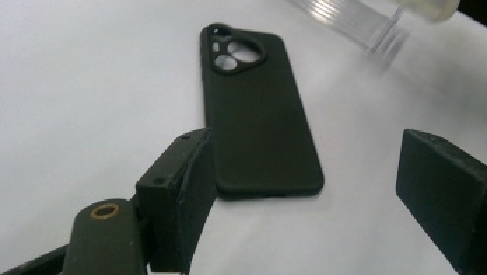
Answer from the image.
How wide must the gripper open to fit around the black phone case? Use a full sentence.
The estimated width of the black phone case is 7.6 centimetres.
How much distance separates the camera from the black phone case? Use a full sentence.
The depth at the black phone case is 20.2 centimetres.
